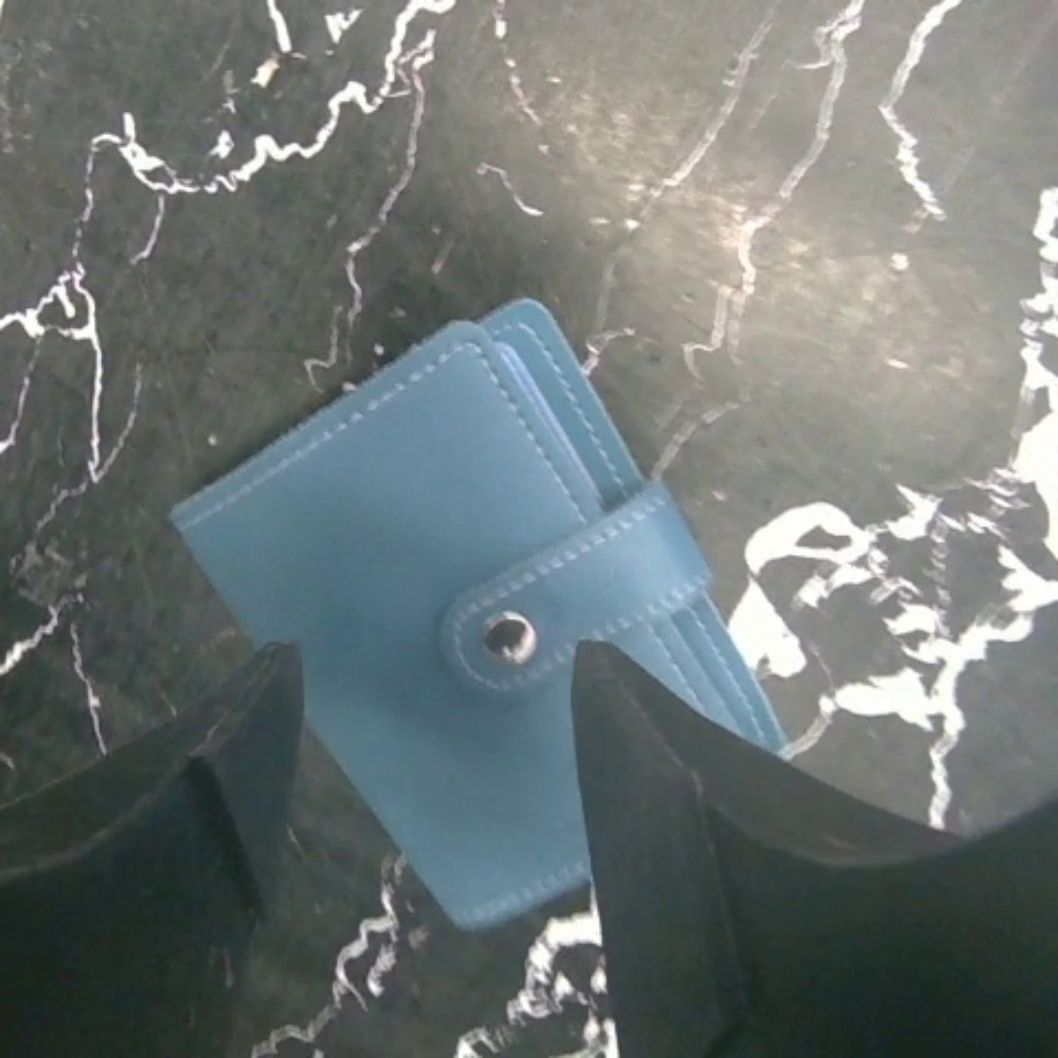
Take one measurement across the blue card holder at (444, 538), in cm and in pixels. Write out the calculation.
True size ≈ 8.3 cm
Edges: (317, 736), (673, 498)
Size in the image = √((673 − 317)² + (736 − 498)²) = 428 px
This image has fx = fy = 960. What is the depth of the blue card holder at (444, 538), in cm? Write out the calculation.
Depth = focal length × true size ÷ size in the image = 960 × 8.3 ÷ 428 = 18.6 cm
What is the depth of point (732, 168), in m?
0.166
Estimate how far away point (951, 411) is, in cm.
17.4
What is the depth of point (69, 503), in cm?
19.5
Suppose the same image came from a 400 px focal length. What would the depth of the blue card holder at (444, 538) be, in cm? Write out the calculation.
Depth = focal length × true size ÷ size in the image = 400 × 8.3 ÷ 428 = 7.8 cm
